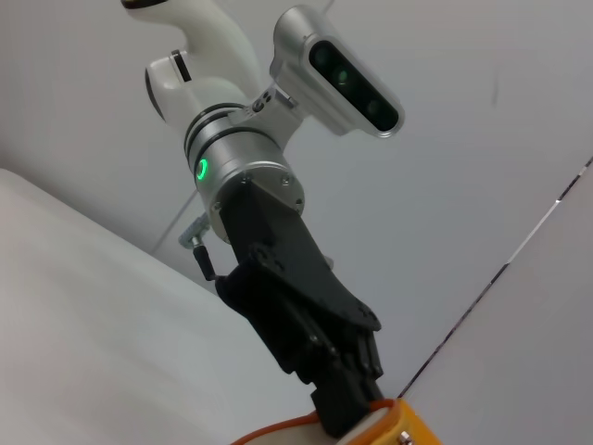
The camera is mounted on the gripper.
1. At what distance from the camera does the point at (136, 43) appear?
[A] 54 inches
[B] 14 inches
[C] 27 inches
[C]
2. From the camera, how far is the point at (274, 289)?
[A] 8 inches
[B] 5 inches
[A]
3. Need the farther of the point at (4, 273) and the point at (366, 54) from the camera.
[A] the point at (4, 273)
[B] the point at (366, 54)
[B]
